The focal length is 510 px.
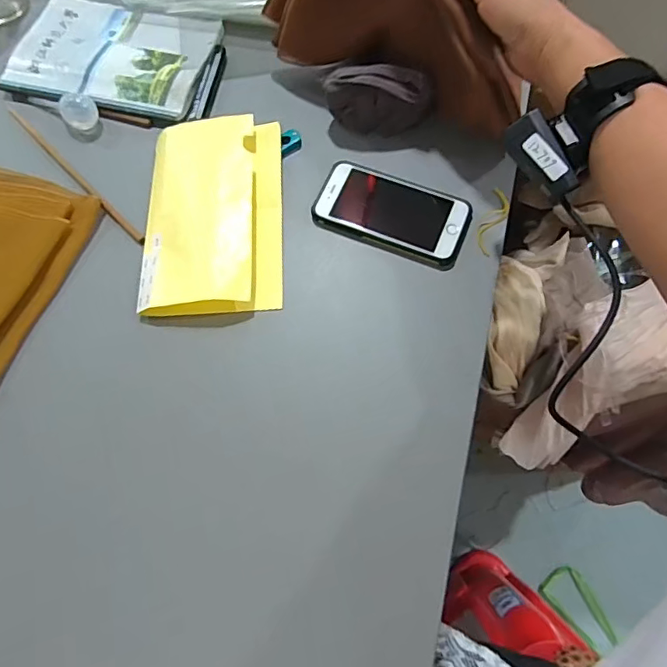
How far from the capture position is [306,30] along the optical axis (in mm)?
499

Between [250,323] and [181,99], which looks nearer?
[250,323]

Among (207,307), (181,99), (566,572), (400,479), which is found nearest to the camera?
(400,479)

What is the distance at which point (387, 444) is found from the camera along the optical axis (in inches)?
16.77

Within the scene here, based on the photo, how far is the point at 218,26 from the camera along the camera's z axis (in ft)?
1.836

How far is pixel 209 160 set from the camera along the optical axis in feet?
1.603

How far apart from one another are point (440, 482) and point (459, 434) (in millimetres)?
41

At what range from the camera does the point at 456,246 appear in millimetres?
463

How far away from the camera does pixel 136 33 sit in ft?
1.844

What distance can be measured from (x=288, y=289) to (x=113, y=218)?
18.8cm

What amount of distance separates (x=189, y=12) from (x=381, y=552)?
0.590 m

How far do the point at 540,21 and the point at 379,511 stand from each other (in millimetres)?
388

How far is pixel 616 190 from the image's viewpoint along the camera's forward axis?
33.0 centimetres

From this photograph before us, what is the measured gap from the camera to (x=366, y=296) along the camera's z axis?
0.457 meters

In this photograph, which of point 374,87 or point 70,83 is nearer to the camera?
point 374,87

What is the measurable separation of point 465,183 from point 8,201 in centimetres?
44.7

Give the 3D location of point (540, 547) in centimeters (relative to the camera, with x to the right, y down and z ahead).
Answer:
(40.9, 42.1, 101.9)

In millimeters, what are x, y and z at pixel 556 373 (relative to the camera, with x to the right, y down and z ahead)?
(237, 42, 540)

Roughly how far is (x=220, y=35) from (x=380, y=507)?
0.516m

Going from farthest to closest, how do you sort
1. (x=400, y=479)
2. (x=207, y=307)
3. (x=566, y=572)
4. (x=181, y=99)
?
(x=566, y=572) > (x=181, y=99) > (x=207, y=307) > (x=400, y=479)

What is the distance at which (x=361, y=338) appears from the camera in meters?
0.450

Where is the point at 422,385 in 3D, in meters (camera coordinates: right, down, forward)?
(0.075, 0.044, 0.433)

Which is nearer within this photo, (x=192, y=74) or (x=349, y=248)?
(x=349, y=248)
